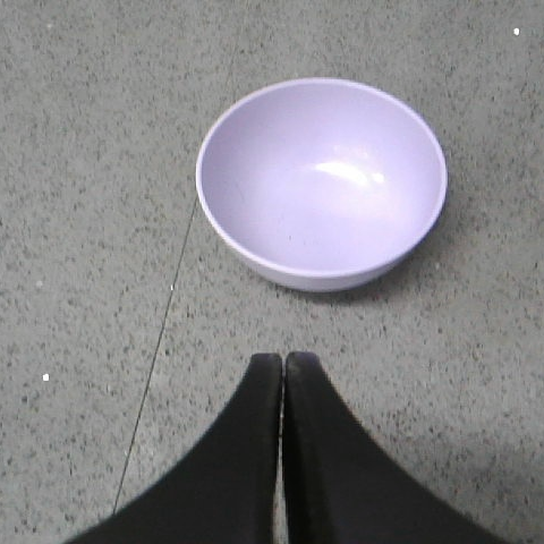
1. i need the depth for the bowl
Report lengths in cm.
35.1 centimetres.
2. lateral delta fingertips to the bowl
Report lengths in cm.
2.5 centimetres right.
